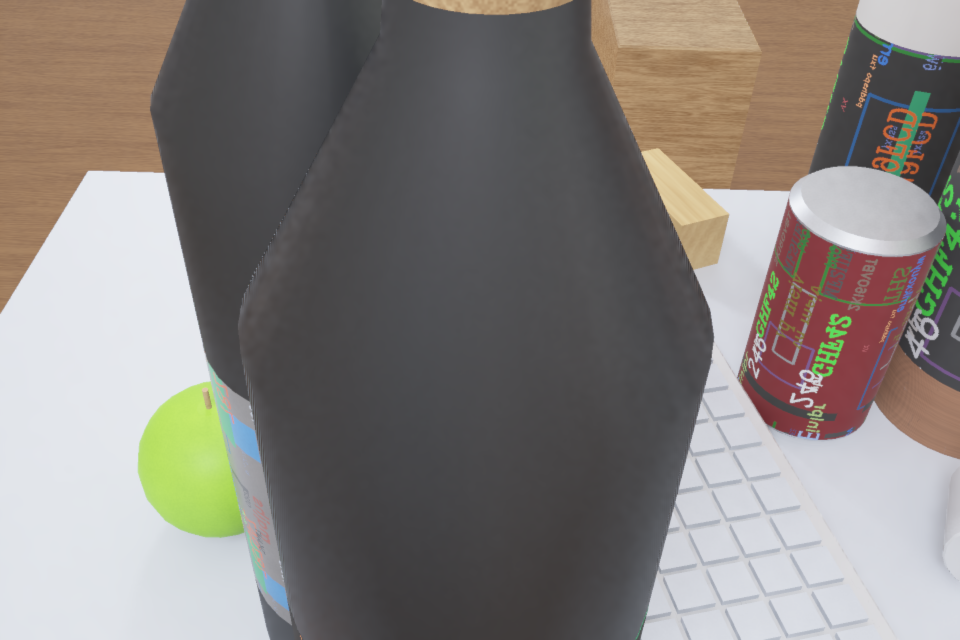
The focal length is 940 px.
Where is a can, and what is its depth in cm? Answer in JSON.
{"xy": [837, 298], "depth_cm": 40.6}
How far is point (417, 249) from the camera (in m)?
0.137
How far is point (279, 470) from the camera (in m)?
0.167
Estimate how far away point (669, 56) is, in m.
1.769
